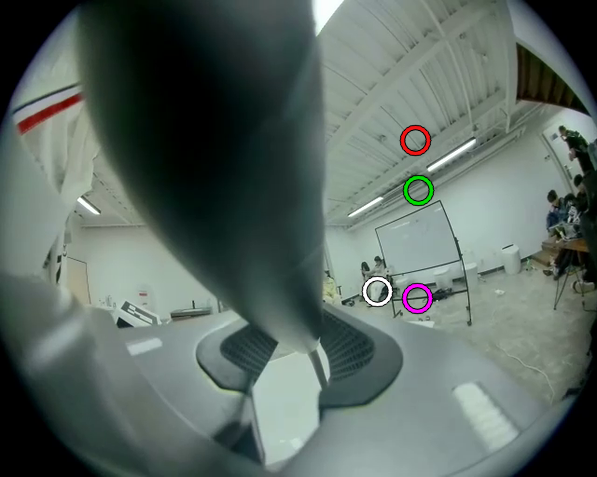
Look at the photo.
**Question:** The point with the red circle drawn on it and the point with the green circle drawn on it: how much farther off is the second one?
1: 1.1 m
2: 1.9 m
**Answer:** 1

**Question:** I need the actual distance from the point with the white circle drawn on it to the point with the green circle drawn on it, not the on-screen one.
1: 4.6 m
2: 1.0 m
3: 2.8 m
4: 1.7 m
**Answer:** 3

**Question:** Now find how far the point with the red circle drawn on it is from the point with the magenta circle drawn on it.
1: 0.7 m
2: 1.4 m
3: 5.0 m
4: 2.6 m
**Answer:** 4

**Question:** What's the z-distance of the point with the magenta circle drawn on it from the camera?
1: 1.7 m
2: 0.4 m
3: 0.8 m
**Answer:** 1

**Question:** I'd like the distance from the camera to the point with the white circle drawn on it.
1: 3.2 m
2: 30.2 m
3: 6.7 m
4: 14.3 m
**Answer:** 1

